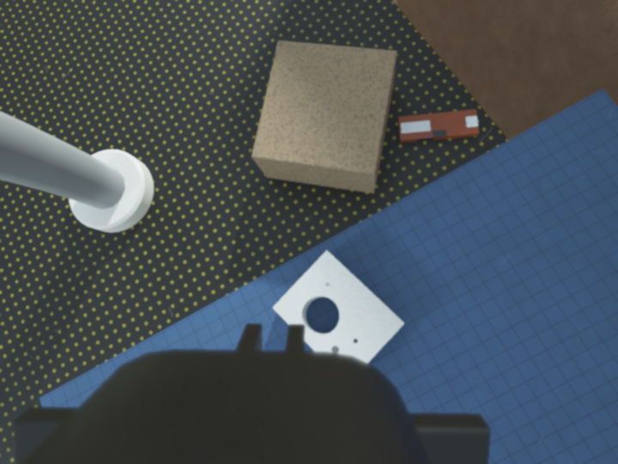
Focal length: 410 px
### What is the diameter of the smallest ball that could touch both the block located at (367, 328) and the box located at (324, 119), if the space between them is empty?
7.0 cm

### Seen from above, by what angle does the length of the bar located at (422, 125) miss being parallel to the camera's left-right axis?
2°

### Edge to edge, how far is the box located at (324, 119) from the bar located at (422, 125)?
1.1 cm

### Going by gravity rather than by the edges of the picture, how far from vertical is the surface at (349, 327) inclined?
90°

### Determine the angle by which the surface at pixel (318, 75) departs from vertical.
90°

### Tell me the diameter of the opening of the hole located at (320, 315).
3.5 cm

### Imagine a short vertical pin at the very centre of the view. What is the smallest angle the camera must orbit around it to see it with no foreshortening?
76°

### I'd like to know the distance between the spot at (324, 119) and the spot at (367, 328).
19.5 cm

